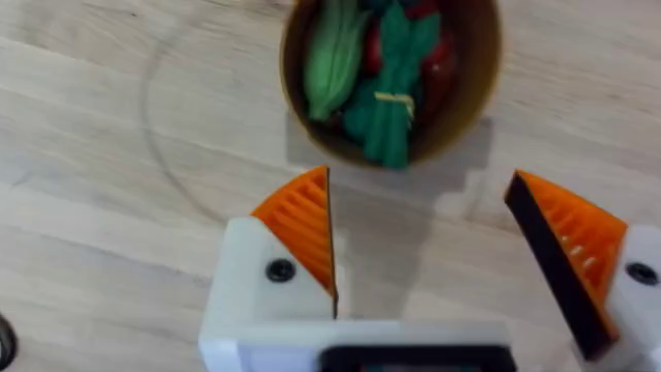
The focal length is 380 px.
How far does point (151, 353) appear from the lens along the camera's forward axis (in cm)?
40.4

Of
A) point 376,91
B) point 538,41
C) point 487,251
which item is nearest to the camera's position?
point 376,91

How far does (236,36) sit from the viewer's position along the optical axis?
0.357 m

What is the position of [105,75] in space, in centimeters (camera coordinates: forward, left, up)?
(36.6, 21.9, 10.8)

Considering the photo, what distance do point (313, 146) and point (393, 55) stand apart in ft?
0.414

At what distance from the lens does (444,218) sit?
0.373 m

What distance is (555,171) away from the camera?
362mm

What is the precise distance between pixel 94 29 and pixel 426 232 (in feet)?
1.227

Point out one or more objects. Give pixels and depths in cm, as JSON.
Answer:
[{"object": "smooth green toy", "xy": [336, 50], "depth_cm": 27.9}, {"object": "dark-green leafy vegetable", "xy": [393, 103], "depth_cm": 28.3}]

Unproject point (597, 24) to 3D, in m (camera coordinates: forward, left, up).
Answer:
(0.336, -0.235, 0.142)

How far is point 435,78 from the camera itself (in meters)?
0.330

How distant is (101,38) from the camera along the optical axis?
359 mm

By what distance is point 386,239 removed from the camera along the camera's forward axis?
1.240ft

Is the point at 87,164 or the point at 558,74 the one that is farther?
the point at 87,164

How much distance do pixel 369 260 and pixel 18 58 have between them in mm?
394

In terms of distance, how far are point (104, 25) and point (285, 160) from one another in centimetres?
21.2

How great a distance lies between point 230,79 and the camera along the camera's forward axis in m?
0.367

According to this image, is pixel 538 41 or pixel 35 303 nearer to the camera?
pixel 538 41
